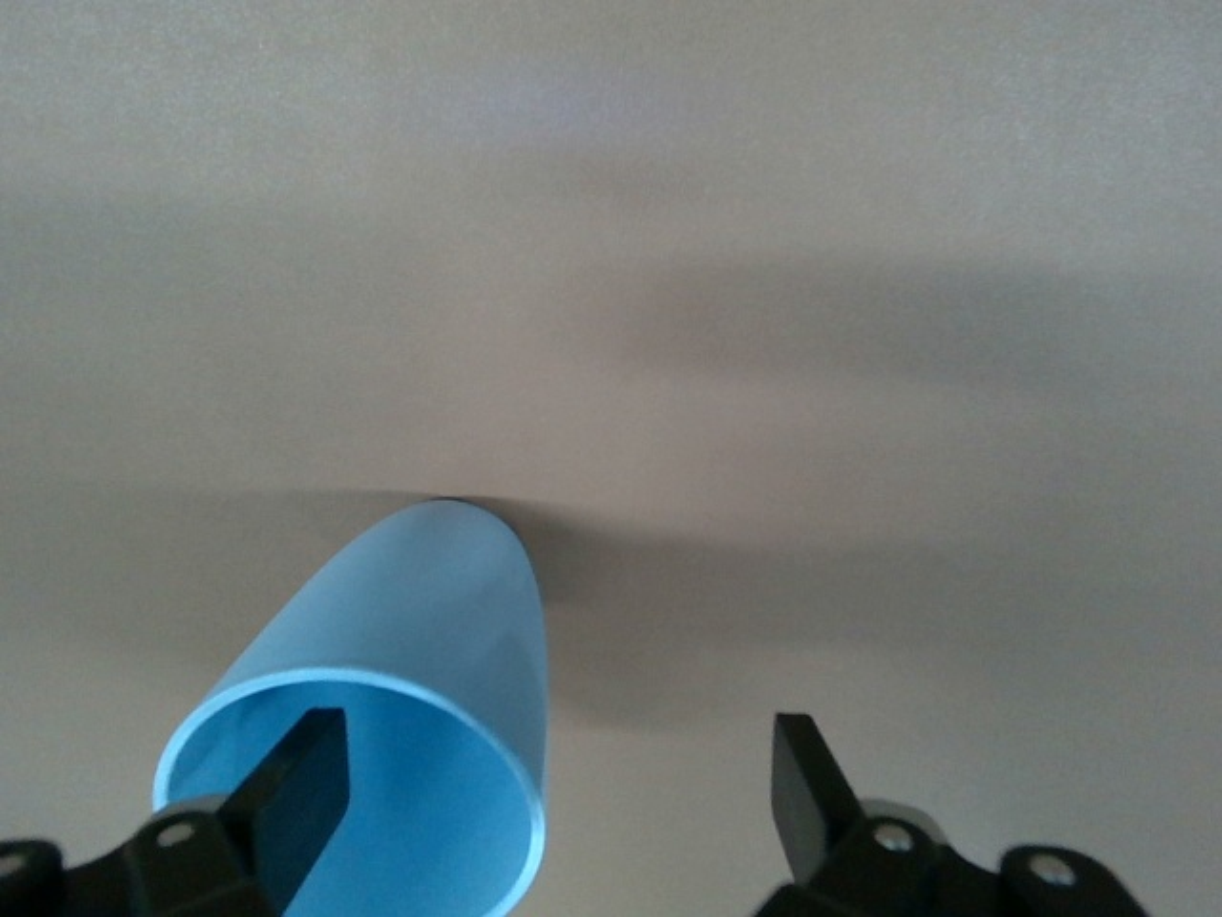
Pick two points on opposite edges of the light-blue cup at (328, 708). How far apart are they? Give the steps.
Real size ~ 7.0 cm
Opposite edges: (197, 708), (547, 708)
Apparent size = 547 - 197 = 350 px
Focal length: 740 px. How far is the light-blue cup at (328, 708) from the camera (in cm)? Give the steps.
Depth = focal length * real size / apparent size = 740 * 7.0 / 350 = 14.8 cm
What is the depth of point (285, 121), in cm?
19.6
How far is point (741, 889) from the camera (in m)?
0.298
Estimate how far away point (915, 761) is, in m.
0.273
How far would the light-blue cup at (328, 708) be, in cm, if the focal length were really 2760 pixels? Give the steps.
Depth = focal length * real size / apparent size = 2760 * 7.0 / 350 = 55.2 cm
